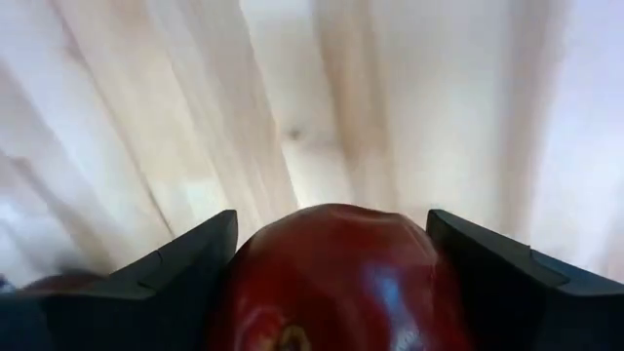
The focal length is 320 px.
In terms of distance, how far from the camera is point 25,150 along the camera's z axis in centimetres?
20.2

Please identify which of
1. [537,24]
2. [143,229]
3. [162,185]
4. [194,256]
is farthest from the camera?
[143,229]

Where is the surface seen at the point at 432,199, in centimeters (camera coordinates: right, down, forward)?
(7.2, 1.4, 18.8)

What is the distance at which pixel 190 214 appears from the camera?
215 millimetres

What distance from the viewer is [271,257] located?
0.252ft

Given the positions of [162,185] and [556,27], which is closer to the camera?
[556,27]

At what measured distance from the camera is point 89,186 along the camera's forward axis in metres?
0.212

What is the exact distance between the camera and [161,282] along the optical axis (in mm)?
62

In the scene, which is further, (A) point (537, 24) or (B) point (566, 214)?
(B) point (566, 214)

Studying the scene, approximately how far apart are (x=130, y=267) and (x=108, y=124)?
5.87 inches

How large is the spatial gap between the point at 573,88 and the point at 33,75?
0.910 feet

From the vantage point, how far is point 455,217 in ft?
0.321

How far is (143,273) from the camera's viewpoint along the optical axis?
0.065 metres

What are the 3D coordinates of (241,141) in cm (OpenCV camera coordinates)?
(-4.0, -1.9, 18.1)

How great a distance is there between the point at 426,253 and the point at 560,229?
0.537 feet

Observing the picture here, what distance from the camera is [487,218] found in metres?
0.191

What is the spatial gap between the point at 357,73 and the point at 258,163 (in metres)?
0.076
